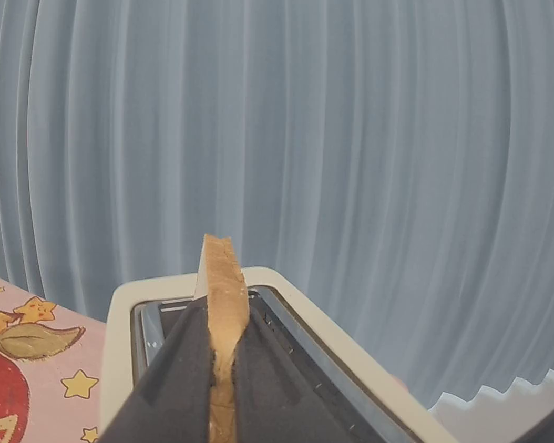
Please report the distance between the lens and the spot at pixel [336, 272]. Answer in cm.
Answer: 85.4 centimeters
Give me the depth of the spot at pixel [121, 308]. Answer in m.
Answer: 0.155 meters
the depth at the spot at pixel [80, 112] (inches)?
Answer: 27.8 inches
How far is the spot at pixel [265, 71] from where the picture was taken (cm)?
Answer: 65.6 centimeters
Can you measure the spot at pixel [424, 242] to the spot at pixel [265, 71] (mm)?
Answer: 680 millimeters
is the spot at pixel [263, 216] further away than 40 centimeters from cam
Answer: yes
